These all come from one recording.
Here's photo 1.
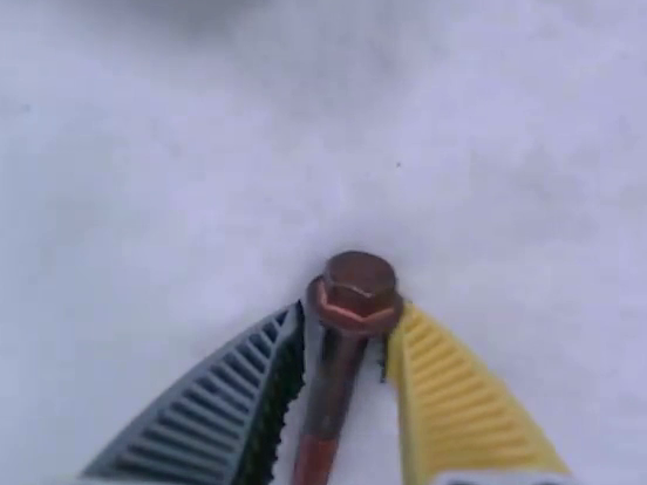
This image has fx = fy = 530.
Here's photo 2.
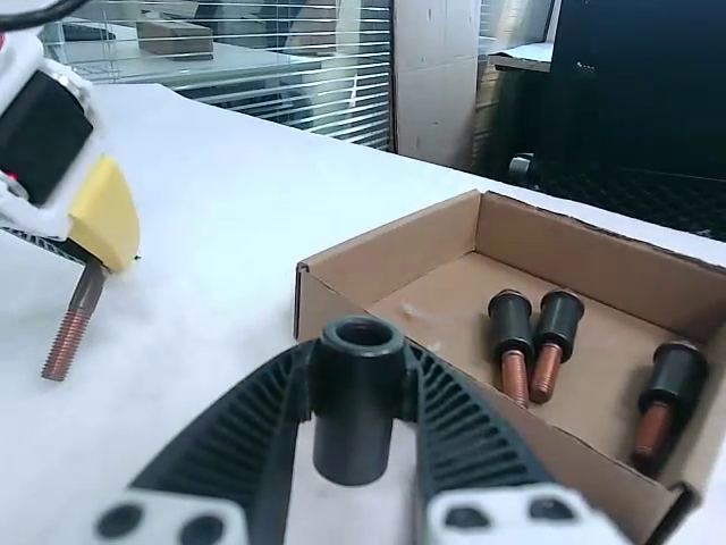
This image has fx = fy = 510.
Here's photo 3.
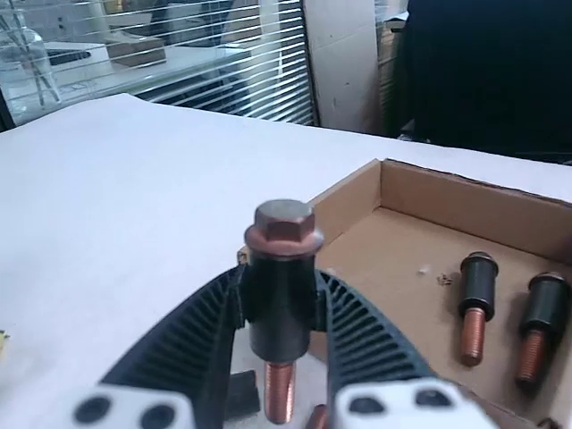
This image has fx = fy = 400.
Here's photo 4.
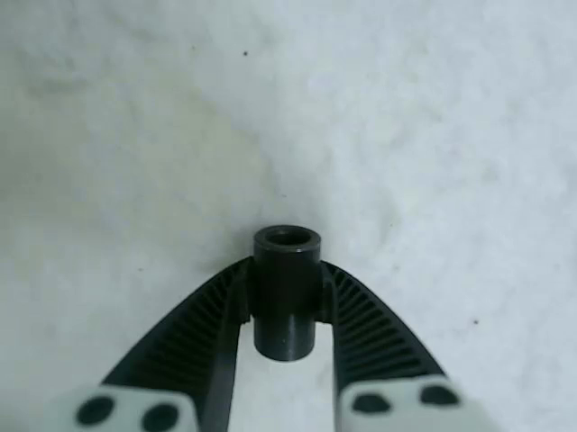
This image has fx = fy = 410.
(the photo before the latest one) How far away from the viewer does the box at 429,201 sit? Approx. 29.6cm
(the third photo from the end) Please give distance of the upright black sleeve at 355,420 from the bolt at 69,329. Approx. 14.5cm
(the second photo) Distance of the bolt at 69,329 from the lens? Approx. 20.3cm
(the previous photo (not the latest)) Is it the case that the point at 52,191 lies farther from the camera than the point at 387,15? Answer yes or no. No
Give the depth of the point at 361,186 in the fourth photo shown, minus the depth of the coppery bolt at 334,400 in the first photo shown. 2.8cm
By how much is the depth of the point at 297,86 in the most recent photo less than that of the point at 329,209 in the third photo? 13.8cm
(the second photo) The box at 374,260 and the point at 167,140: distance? Approx. 26.3cm
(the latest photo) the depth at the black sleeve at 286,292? Approx. 12.3cm
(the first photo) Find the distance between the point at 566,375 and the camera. Approx. 13.4cm
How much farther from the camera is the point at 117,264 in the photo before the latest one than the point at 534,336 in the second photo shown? 5.1cm
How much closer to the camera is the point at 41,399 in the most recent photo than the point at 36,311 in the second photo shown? 5.9cm
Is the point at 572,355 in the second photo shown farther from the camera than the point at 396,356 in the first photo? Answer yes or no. Yes
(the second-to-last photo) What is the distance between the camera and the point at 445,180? Approx. 28.3cm
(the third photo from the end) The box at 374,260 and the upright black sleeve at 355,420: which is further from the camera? The box
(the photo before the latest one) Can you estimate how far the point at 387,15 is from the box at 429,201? Approx. 110.1cm
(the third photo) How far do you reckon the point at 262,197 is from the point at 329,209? Approx. 9.9cm
